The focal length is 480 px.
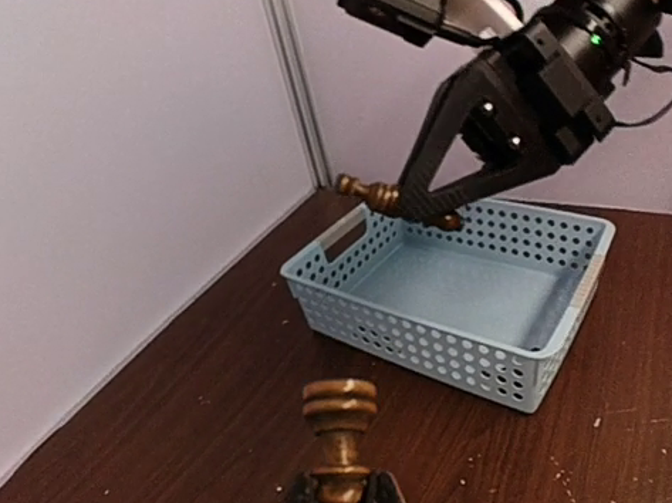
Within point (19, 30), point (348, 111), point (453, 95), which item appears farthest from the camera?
point (348, 111)

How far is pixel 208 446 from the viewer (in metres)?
0.418

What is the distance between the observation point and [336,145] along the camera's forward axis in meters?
0.875

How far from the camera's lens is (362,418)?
9.4 cm

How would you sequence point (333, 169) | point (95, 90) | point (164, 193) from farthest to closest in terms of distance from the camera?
point (333, 169) → point (164, 193) → point (95, 90)

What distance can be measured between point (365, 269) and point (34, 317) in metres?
0.407

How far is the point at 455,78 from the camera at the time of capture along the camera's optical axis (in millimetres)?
223

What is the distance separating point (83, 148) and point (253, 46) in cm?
35.3

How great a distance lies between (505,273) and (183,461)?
40.0 centimetres

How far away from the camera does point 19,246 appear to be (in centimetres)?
45.8

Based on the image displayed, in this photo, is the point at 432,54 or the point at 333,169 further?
the point at 333,169

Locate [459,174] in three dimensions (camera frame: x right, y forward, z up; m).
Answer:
(0.205, 0.771, 0.128)

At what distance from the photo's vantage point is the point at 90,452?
0.434 meters

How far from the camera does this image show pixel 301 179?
876 mm

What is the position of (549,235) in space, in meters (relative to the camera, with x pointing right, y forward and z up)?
(0.232, 0.487, 0.017)

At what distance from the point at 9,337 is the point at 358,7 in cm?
49.8

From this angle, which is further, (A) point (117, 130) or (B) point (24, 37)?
(A) point (117, 130)

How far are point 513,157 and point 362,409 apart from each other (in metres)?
0.164

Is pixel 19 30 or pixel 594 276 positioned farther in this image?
pixel 19 30

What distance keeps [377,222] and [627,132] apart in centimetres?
38.6

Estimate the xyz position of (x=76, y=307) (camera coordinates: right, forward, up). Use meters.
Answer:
(-0.317, 0.524, -0.069)

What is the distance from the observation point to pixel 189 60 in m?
0.633

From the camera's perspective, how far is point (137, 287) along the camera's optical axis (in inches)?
23.63
